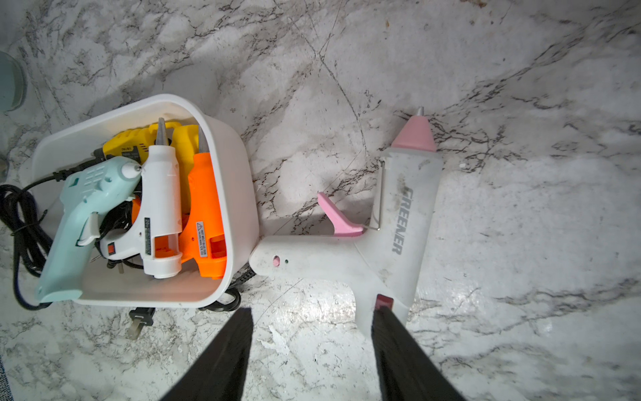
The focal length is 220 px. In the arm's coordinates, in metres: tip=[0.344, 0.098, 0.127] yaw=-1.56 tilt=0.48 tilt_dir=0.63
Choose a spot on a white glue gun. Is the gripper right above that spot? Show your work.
White glue gun: pixel (372, 258)
Spot straight below the gripper: (345, 256)
Offset right in the picture: about 0.020 m
Offset up in the picture: about 0.003 m
Picture right, in the arm's axes = (cos(yaw), sin(yaw)) = (cos(-1.56), sin(-1.56)) = (0.011, -1.000)
Picture up, in the arm's axes = (-sin(yaw), cos(yaw)) = (1.000, 0.011)
Move = offset right * picture right + offset up * picture up = 0.020 * (0.011, -1.000) + 0.003 * (1.000, 0.011) = (0.003, -0.020) m
New position = tip + move = (0.344, 0.098) + (0.003, -0.020) = (0.347, 0.078) m
Distance to move = sqrt(0.003^2 + (-0.020)^2) = 0.02022 m
Lined up (within 0.02 m)? 0.02022 >= 0.02, so no
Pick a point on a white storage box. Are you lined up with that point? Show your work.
White storage box: pixel (172, 288)
Spot straight below the gripper: (345, 256)
Offset right in the picture: about -0.159 m
Offset up in the picture: about -0.040 m
Picture right, in the arm's axes = (cos(yaw), sin(yaw)) = (cos(-1.56), sin(-1.56)) = (0.011, -1.000)
Picture up, in the arm's axes = (-sin(yaw), cos(yaw)) = (1.000, 0.011)
Move = offset right * picture right + offset up * picture up = -0.159 * (0.011, -1.000) + (-0.040) * (1.000, 0.011) = (-0.042, 0.159) m
New position = tip + move = (0.344, 0.098) + (-0.042, 0.159) = (0.302, 0.257) m
Distance to move = sqrt((-0.042)^2 + 0.159^2) = 0.164 m
Lined up (within 0.02 m)? 0.164 >= 0.02, so no
